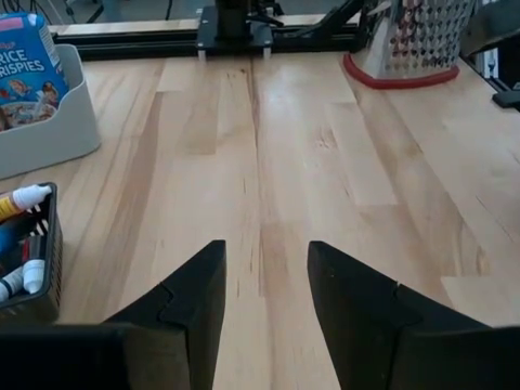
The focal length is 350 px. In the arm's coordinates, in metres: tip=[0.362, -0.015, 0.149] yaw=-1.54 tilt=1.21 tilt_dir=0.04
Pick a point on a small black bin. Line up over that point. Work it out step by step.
Small black bin: pixel (39, 287)
Going straight down, the gripper lands: below the image
Error right in the image ≈ -0.147 m
Error up in the image ≈ 0.068 m
Image right, in the arm's axes = (cos(yaw), sin(yaw)) = (cos(-1.54), sin(-1.54)) = (0.031, -1.000)
Image up, in the arm's axes = (-sin(yaw), cos(yaw)) = (1.000, 0.031)
Move = error right × image right + error up × image up = -0.147 × (0.031, -1.000) + 0.068 × (1.000, 0.031) = (0.063, 0.149) m
Goal = tip + move = (0.362, -0.015) + (0.063, 0.149) = (0.425, 0.134) m
Distance to move = √(0.063² + 0.149²) = 0.162 m
Lined up to begin with (within 0.02 m)? 0.162 ≥ 0.02, so no
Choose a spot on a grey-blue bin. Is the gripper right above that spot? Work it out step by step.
Grey-blue bin: pixel (50, 137)
Going straight down, the gripper lands: below the image
Error right in the image ≈ -0.209 m
Error up in the image ≈ 0.247 m
Image right, in the arm's axes = (cos(yaw), sin(yaw)) = (cos(-1.54), sin(-1.54)) = (0.031, -1.000)
Image up, in the arm's axes = (-sin(yaw), cos(yaw)) = (1.000, 0.031)
Move = error right × image right + error up × image up = -0.209 × (0.031, -1.000) + 0.247 × (1.000, 0.031) = (0.241, 0.217) m
Goal = tip + move = (0.362, -0.015) + (0.241, 0.217) = (0.603, 0.202) m
Distance to move = √(0.241² + 0.217²) = 0.324 m
Lined up (within 0.02 m)? 0.324 ≥ 0.02, so no
